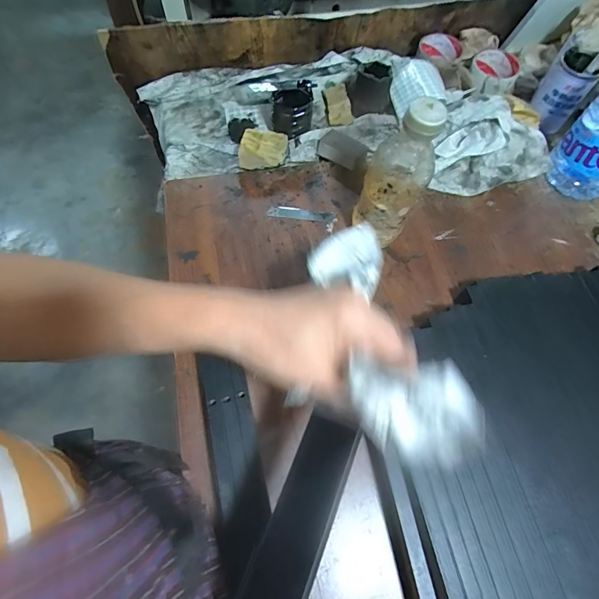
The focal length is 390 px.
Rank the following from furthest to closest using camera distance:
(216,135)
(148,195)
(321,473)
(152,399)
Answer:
(148,195) → (152,399) → (216,135) → (321,473)

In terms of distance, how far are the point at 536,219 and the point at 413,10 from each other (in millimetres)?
395

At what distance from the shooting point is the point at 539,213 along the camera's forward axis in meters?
0.585

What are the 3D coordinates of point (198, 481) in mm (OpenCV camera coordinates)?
(-110, 198, 421)

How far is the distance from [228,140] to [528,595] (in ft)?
2.246

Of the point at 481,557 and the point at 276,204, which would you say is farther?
the point at 276,204

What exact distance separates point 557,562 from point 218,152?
66.5 centimetres

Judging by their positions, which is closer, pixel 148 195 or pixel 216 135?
pixel 216 135

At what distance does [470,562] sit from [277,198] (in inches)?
19.21

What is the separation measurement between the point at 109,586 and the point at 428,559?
302mm

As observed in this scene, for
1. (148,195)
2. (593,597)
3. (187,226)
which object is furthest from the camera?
(148,195)

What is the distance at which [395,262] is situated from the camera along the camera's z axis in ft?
1.765

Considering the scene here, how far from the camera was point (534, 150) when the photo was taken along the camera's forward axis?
568 millimetres

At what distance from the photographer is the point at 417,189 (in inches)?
16.88

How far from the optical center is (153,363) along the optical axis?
1341 mm

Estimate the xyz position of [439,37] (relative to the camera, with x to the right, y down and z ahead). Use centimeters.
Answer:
(24.8, -46.5, 68.7)

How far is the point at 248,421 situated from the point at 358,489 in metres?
0.144

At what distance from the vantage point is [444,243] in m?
0.556

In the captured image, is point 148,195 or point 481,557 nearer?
point 481,557

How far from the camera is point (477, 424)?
0.406 metres

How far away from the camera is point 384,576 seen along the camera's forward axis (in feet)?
1.300

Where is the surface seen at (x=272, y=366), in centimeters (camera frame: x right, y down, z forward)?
(-1.7, 4.3, 25.0)

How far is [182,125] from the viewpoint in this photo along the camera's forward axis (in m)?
0.637
